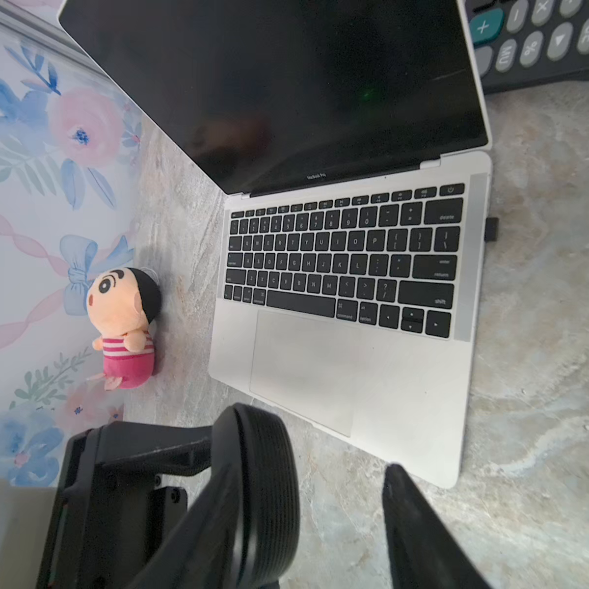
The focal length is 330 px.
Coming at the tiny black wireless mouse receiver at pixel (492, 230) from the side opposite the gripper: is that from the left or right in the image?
right
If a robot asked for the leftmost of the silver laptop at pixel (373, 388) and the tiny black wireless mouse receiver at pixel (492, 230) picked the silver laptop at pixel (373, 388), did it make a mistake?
no
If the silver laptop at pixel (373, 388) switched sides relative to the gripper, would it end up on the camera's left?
yes
